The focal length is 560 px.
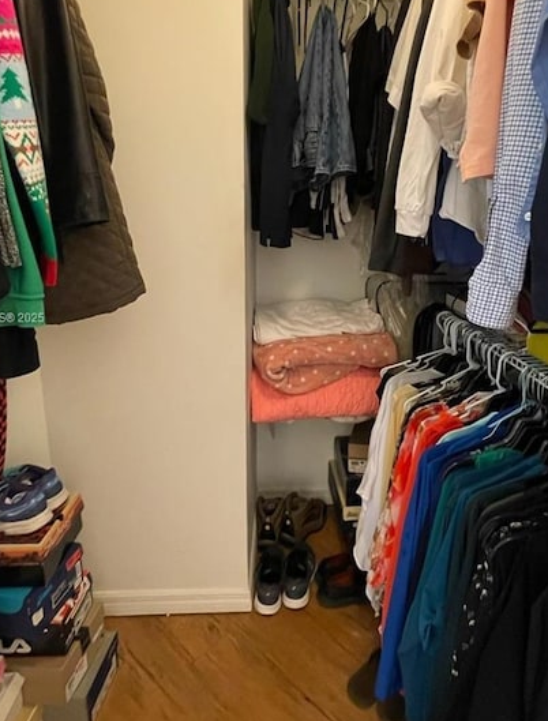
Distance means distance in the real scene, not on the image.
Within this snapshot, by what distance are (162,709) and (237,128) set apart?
158 centimetres

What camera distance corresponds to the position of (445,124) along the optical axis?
2.93ft

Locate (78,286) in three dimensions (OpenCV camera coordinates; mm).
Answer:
(-365, -141, 1057)

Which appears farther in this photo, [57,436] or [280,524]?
[280,524]

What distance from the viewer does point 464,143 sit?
2.48 ft

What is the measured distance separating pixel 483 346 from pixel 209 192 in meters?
0.85

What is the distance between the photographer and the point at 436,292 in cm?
194

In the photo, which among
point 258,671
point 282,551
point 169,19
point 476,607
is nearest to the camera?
point 476,607

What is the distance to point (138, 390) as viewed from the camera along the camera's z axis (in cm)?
171

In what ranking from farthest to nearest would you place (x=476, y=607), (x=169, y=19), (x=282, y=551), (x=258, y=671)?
(x=282, y=551), (x=258, y=671), (x=169, y=19), (x=476, y=607)

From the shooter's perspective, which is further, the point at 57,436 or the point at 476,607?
the point at 57,436

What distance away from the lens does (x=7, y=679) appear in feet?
4.68

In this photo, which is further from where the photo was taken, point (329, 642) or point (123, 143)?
point (329, 642)

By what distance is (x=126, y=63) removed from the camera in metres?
1.43

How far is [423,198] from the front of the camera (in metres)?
1.01

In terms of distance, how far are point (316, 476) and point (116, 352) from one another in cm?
116

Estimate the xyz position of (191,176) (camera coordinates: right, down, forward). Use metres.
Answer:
(-0.23, -0.51, 1.52)

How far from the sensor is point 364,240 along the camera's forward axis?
2.10 m

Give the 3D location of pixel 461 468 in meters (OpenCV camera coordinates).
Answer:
(0.38, 0.22, 1.12)

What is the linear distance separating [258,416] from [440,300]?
740mm

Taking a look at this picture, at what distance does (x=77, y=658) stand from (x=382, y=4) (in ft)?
7.21

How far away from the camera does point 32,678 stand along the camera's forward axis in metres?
1.47

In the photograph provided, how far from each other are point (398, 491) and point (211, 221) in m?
0.88
